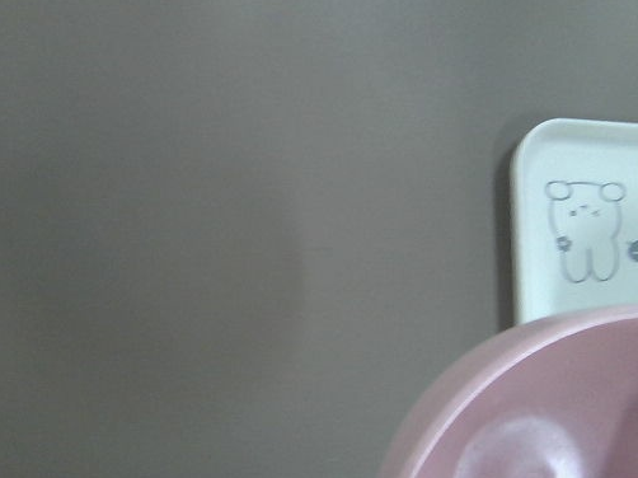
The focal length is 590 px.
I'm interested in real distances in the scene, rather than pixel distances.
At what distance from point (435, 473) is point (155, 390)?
14.9 cm

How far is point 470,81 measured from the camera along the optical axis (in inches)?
13.83

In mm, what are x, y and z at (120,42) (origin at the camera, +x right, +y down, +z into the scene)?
(-100, -98, 297)

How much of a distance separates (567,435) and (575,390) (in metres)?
0.02

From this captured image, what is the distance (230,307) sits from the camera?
297mm

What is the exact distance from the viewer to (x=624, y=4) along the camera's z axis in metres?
0.39

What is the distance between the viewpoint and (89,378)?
275 millimetres

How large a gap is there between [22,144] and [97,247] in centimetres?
5.9

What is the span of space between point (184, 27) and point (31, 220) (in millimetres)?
124

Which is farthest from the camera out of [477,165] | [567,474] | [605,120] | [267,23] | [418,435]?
[605,120]

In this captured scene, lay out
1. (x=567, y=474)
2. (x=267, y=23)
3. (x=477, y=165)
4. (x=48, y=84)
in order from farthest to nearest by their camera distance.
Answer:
1. (x=477, y=165)
2. (x=267, y=23)
3. (x=48, y=84)
4. (x=567, y=474)

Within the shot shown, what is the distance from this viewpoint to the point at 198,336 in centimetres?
29.1

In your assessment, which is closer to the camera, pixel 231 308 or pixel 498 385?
pixel 498 385

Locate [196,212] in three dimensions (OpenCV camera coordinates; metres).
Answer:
(-0.062, -0.013, 0.298)

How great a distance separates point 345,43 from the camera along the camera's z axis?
1.087 feet

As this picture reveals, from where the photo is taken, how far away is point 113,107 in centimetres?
29.3

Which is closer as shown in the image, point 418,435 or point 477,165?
point 418,435

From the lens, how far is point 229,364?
294mm

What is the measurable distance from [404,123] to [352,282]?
9.6 cm

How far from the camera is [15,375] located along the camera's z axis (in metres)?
0.27

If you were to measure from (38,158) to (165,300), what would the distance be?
0.09 metres

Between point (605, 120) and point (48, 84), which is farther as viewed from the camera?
point (605, 120)

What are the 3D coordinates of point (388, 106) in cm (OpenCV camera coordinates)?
(3.9, -7.5, 33.4)
